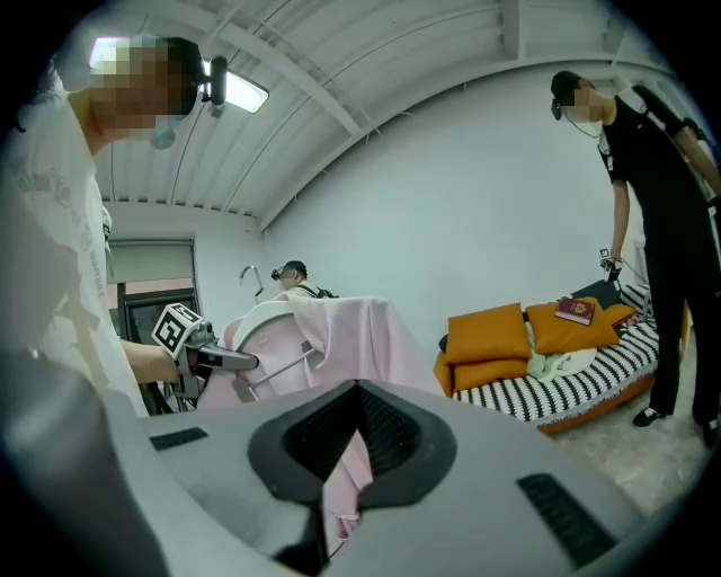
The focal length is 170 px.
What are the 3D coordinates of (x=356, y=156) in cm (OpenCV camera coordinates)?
(-4.3, -150.1, 159.0)

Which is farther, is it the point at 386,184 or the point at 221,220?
the point at 221,220

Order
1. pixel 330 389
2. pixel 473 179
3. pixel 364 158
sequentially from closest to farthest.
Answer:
pixel 330 389 < pixel 473 179 < pixel 364 158

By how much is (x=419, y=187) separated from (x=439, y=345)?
1.334m

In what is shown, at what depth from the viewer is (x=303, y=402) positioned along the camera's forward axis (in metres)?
0.078

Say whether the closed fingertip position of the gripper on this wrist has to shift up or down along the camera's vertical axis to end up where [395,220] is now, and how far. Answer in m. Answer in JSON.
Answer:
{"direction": "up", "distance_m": 0.690}

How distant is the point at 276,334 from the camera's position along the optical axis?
277 mm

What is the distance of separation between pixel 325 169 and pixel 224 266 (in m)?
1.756

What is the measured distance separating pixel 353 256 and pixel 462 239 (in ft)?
3.307

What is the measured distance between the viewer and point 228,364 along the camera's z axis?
0.234 m

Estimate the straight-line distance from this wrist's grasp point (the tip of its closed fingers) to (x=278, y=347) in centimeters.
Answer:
21.9

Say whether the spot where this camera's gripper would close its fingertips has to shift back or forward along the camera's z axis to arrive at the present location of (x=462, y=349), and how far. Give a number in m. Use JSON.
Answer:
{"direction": "forward", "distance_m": 0.820}

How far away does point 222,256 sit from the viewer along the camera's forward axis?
1824 mm

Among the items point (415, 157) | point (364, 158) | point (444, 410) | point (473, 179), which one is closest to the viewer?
point (444, 410)

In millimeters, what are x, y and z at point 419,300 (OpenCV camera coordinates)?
(494, 72, 1376)

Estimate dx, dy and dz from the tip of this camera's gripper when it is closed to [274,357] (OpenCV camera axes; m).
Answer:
(-0.142, 0.062, 0.160)

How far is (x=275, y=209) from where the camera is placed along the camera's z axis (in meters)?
2.079

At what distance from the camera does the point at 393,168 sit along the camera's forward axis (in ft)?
4.568

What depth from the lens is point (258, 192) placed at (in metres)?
1.861

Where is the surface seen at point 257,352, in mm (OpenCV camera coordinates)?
(-185, 109, 270)

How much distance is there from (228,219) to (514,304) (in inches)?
129.10

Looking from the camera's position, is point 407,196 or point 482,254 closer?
point 482,254

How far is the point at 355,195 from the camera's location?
1630 millimetres

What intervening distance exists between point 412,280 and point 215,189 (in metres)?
2.582

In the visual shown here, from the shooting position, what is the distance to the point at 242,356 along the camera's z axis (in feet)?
0.810

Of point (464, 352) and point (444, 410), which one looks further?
point (464, 352)

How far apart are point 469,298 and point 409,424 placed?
136.5cm
